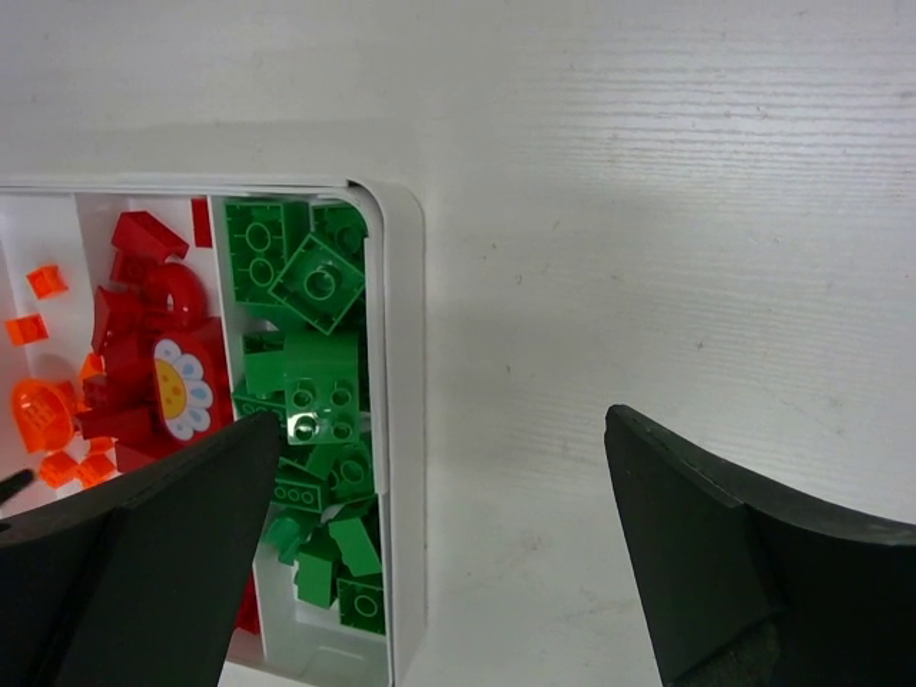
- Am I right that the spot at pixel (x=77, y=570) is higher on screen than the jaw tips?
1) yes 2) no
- 2)
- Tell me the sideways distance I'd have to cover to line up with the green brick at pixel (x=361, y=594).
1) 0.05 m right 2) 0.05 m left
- 2)
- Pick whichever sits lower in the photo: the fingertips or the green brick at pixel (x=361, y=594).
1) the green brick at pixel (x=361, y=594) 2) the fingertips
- 1)
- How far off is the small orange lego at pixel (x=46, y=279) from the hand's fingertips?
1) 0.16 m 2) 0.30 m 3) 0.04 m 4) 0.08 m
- 2)
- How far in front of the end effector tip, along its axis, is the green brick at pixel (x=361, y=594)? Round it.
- 0.01 m.
